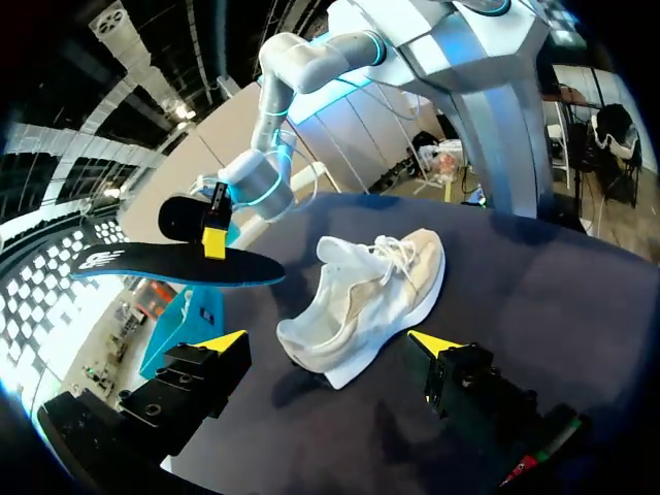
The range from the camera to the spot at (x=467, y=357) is 2.5 inches.
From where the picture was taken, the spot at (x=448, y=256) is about 13.2 inches away.
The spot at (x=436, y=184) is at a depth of 78.0 inches.
